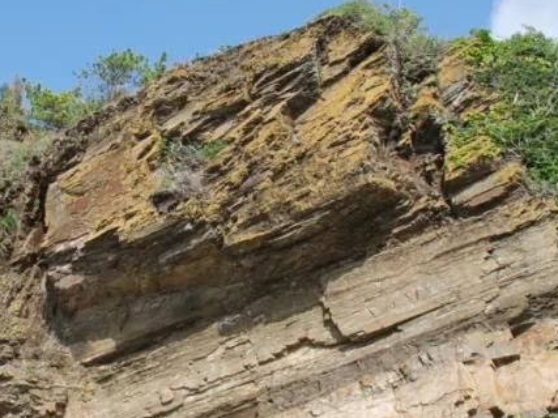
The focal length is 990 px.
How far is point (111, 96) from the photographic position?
60.1 ft

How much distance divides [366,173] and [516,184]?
1836 millimetres

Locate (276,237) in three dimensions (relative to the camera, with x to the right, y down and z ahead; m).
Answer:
(-0.05, 0.37, 13.29)

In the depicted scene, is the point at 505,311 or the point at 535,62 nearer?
the point at 505,311

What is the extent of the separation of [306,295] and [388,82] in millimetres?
3177

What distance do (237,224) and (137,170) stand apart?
215 centimetres

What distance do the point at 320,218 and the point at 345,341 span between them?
1619mm

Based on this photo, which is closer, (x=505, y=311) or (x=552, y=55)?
(x=505, y=311)

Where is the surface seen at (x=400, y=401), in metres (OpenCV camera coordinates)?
(1.39, 2.24, 11.77)

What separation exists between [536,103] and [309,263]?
3768 mm

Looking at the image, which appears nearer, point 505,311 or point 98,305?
point 505,311

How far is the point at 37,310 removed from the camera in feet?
49.9

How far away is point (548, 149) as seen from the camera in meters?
13.3

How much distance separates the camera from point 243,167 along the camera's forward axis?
1400 centimetres

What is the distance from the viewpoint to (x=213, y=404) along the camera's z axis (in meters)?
13.0

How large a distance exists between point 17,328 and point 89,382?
153 cm

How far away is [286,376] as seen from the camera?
12.8 meters

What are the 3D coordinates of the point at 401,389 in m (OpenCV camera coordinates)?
(1.41, 2.12, 11.84)

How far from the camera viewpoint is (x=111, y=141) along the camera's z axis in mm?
15564

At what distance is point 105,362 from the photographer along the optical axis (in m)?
14.4

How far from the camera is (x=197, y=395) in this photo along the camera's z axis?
13199mm
